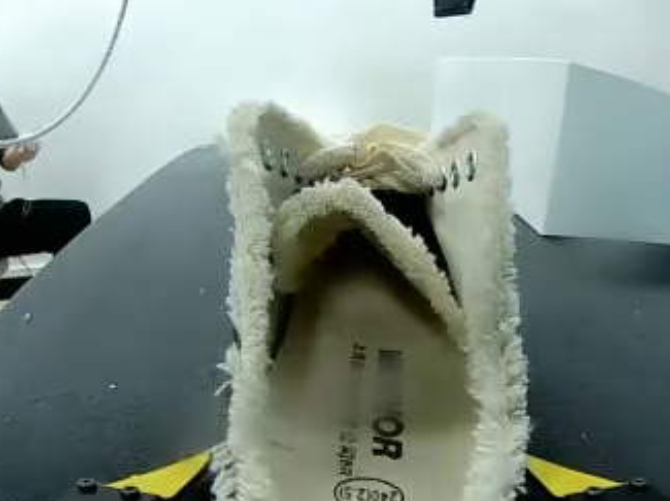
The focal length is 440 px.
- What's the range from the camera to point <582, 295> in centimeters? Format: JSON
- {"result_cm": 23.4}
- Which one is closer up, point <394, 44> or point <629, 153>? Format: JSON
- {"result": "point <629, 153>"}
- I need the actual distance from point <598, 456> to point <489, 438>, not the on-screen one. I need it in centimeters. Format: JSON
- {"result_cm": 8.4}
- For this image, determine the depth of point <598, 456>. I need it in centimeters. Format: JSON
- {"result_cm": 12.3}
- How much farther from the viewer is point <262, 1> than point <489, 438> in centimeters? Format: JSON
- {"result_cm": 121.9}
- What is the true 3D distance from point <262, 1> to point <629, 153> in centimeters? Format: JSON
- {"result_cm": 136.2}
